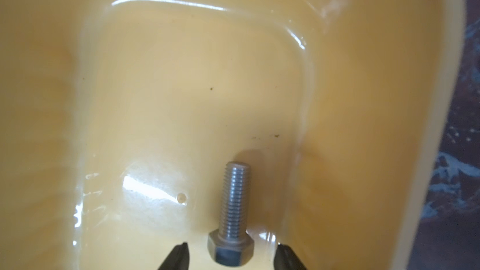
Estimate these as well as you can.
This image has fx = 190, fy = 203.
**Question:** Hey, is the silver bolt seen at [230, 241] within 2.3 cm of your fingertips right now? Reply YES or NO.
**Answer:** YES

